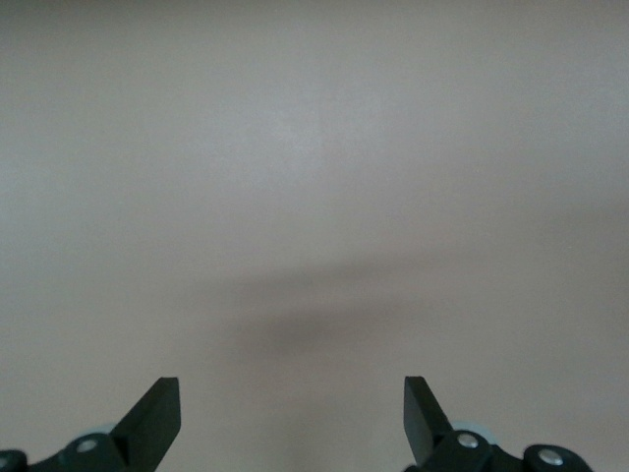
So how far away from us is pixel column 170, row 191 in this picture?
56.1 centimetres.
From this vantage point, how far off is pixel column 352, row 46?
53.3 centimetres.
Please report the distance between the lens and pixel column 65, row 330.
58.7 centimetres.
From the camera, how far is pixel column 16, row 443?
60.4 centimetres.
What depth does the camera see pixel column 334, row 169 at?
56.3 centimetres.
